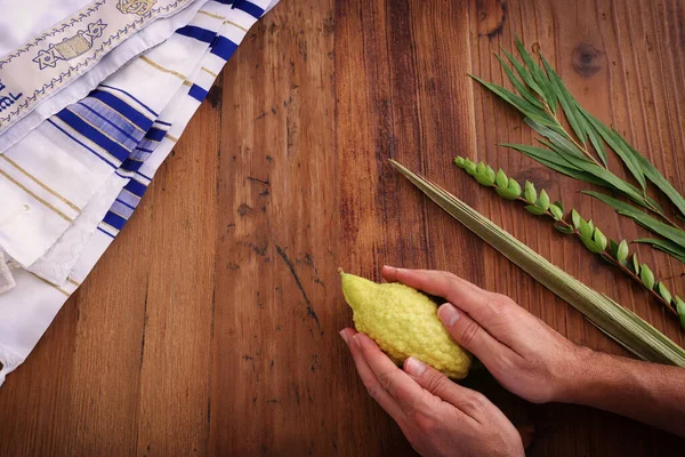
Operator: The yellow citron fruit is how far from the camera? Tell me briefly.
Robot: Maybe 0.572m.
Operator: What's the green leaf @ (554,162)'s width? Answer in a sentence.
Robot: That'd be about 0.013m.
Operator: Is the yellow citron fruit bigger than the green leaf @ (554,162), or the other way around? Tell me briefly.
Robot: The yellow citron fruit, at its longest.
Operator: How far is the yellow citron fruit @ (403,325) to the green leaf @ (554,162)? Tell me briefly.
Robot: 0.220m or so.
